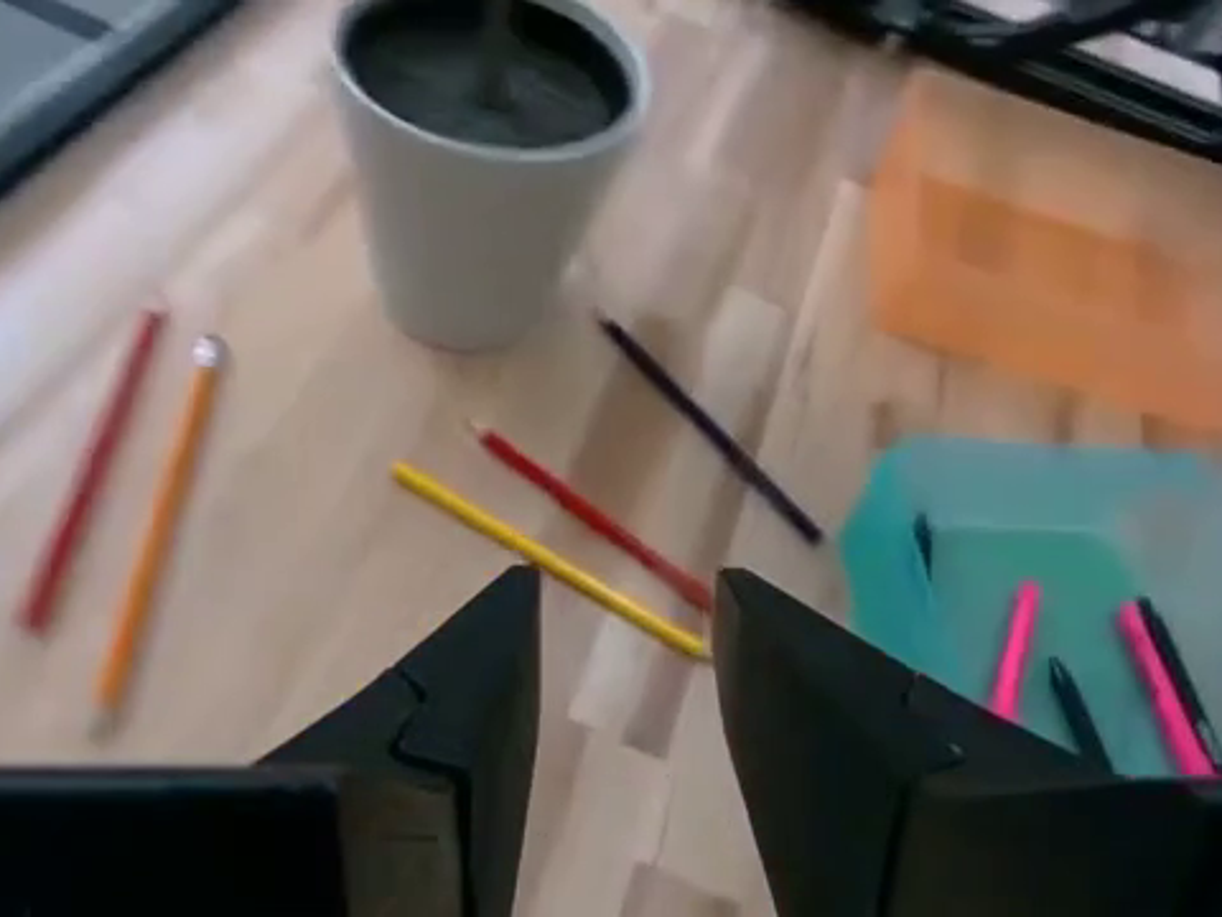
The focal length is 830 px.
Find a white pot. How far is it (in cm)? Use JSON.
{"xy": [477, 207], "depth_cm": 32.9}
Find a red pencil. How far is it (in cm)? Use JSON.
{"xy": [115, 416], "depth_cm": 37.3}
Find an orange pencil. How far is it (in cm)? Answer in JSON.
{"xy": [207, 352], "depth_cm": 39.9}
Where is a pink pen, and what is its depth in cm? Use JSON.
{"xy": [1179, 734], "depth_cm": 39.1}
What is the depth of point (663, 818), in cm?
33.3
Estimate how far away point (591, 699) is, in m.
0.352
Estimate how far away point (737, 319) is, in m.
0.481
